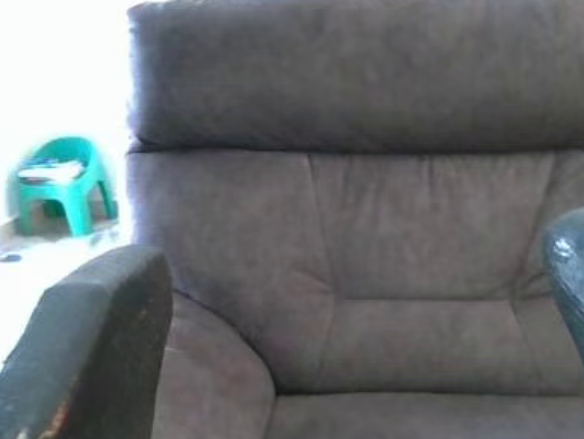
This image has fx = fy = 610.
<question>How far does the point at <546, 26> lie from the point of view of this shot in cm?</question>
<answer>73.4</answer>
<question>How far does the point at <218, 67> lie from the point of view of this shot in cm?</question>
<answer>77.8</answer>
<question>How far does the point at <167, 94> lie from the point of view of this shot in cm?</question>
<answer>79.8</answer>
